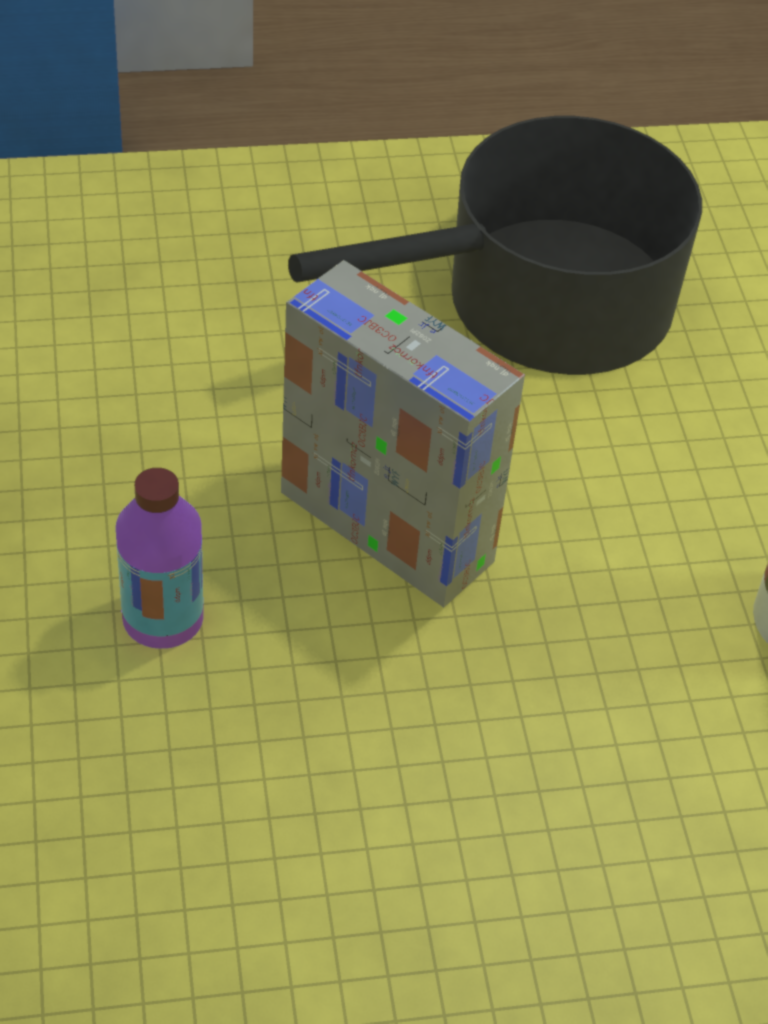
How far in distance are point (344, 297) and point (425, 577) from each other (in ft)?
0.72

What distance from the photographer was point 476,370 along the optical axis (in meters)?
1.30

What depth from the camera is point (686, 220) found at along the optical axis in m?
1.60

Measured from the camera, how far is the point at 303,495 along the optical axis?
146.3 cm

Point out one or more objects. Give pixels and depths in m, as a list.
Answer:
- bottle (160, 563): 1.307 m

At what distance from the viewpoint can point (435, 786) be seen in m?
1.32

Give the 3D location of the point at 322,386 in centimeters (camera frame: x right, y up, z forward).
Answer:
(-4.4, 8.9, 136.0)

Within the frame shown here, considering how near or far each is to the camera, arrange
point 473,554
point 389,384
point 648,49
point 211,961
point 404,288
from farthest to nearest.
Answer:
point 648,49 > point 404,288 > point 473,554 > point 389,384 > point 211,961

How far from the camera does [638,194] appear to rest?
65.26 inches

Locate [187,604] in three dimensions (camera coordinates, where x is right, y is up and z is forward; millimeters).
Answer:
(-139, -66, 1354)

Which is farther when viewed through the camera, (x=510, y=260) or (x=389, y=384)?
(x=510, y=260)

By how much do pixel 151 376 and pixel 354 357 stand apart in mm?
298

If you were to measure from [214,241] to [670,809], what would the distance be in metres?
0.66

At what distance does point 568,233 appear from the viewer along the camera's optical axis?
1.70 meters

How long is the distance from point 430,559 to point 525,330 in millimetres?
261

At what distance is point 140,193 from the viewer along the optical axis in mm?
1705

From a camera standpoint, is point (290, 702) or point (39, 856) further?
point (290, 702)

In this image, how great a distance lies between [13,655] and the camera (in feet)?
4.49
